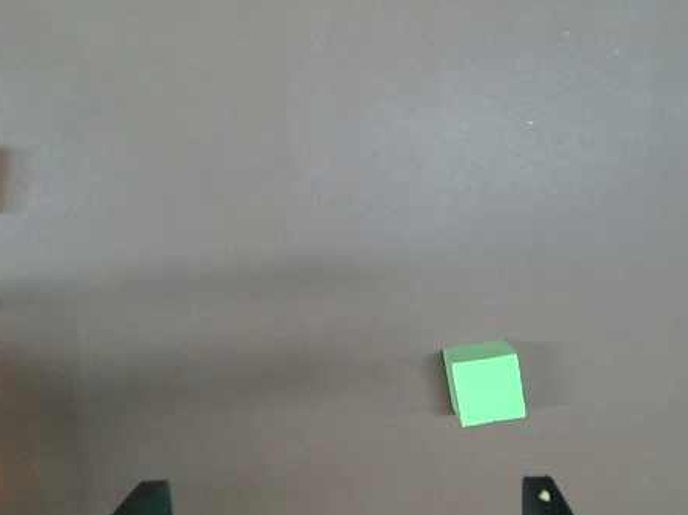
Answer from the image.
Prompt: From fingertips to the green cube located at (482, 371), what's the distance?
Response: 37.7 cm

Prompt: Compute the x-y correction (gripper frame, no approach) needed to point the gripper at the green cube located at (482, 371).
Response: 9.7 cm right, 7.2 cm down

